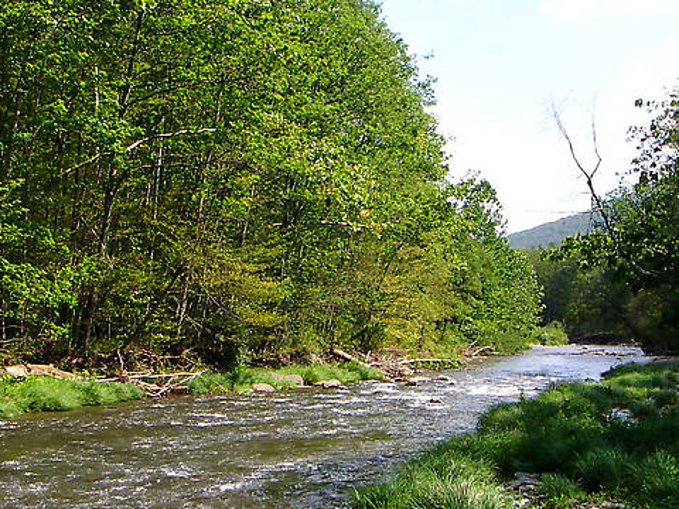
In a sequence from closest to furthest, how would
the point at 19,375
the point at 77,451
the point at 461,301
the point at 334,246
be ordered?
the point at 77,451 → the point at 19,375 → the point at 334,246 → the point at 461,301

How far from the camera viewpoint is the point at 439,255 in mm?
38591

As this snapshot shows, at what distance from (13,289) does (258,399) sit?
23.2 feet

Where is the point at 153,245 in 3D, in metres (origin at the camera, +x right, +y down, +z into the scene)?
(-6.20, -0.29, 22.78)

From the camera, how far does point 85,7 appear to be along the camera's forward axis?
1804 cm

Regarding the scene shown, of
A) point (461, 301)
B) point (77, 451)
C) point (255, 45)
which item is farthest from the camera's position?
point (461, 301)

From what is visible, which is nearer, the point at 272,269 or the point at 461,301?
the point at 272,269

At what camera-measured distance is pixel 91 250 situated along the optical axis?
2129 cm

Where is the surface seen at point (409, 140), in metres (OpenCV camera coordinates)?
(3.33, -5.41, 33.29)

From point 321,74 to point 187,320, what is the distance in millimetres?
10461

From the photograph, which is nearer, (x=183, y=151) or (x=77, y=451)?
(x=77, y=451)

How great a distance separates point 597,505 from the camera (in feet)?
27.3

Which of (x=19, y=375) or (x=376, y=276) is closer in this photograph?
(x=19, y=375)

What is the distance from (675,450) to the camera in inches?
393

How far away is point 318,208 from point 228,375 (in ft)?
27.1

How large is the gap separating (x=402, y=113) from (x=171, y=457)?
2519 cm

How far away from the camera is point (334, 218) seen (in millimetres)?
27668

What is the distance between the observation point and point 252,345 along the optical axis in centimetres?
2667

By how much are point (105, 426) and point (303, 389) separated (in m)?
9.38

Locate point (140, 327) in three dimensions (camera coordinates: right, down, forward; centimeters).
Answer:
(-641, 236, 2188)

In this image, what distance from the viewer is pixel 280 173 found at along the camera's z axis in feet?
83.4

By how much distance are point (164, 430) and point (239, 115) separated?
11278 mm

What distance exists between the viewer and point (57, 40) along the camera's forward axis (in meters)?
18.2
